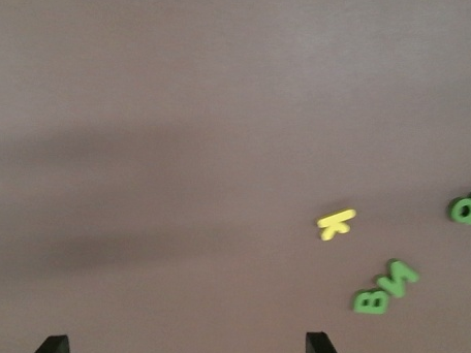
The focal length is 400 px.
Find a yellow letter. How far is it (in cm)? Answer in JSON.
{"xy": [336, 223], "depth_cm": 37.0}
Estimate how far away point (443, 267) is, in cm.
39.2
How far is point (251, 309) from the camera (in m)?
0.40
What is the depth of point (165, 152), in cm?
35.7
